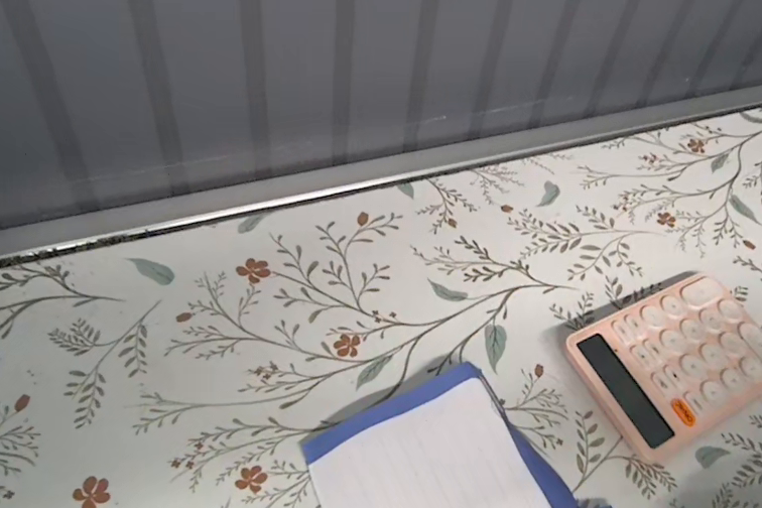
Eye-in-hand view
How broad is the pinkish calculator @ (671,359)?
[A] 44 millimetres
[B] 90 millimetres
[B]
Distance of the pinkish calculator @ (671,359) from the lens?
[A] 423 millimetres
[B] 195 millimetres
[A]
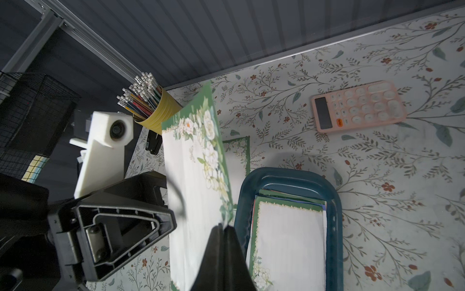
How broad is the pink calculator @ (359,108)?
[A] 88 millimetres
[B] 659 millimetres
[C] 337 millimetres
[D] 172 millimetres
[A]
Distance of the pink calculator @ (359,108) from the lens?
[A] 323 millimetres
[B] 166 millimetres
[A]
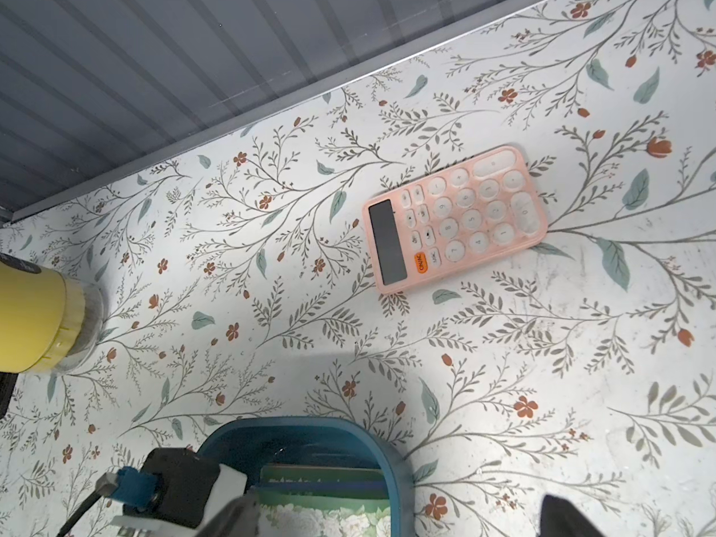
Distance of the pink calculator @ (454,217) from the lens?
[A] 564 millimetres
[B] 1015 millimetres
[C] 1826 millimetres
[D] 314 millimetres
[D]
